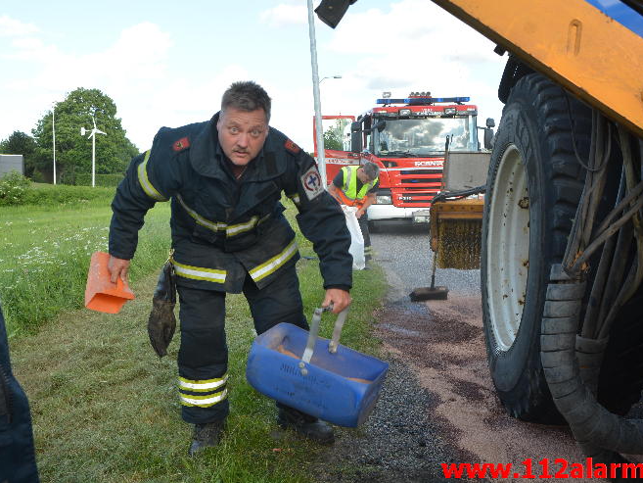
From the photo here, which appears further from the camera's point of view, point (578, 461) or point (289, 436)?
point (289, 436)

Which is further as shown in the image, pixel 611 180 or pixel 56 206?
pixel 56 206

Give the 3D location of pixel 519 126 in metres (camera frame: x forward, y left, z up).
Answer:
(2.67, -0.79, 0.45)

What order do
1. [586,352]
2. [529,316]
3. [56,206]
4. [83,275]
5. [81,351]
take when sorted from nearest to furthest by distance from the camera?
[586,352], [529,316], [81,351], [83,275], [56,206]

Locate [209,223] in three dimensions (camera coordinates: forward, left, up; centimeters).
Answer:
(317, 52, 8)

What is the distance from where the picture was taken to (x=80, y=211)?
3025 cm

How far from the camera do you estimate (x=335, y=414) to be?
8.78ft

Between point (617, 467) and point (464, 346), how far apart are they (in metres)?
2.68

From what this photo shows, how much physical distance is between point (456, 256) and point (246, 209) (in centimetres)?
313

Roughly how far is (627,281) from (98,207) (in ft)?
112

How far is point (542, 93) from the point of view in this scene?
243 centimetres

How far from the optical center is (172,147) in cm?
308

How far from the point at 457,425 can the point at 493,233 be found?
1.01 metres

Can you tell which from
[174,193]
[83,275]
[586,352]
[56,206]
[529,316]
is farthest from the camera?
[56,206]

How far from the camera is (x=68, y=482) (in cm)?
286

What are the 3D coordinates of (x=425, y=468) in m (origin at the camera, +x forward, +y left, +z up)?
(2.82, -0.43, -0.95)

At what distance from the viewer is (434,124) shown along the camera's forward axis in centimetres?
1370

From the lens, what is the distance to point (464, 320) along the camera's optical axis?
5.65 meters

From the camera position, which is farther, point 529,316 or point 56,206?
point 56,206

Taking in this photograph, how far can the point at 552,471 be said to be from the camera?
271 cm

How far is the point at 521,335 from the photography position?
2628mm

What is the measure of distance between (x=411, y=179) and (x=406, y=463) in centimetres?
1089

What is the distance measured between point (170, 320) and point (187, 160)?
85cm
